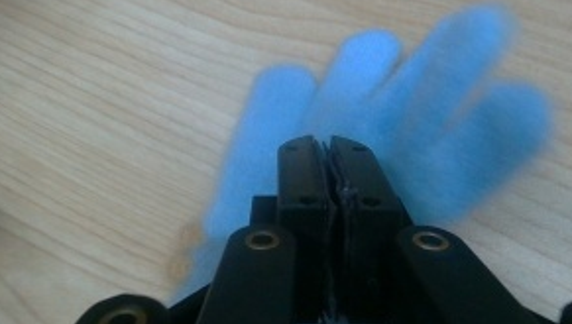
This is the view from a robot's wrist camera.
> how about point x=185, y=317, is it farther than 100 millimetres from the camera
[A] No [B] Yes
[A]
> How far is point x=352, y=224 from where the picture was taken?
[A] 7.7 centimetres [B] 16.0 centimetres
[A]
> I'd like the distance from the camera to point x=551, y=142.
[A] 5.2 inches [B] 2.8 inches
[A]
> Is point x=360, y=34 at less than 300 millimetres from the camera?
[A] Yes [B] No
[A]
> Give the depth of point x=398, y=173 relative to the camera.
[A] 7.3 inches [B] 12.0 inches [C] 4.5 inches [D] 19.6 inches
[C]
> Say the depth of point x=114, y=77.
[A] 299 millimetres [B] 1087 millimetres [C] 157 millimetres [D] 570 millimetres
[C]
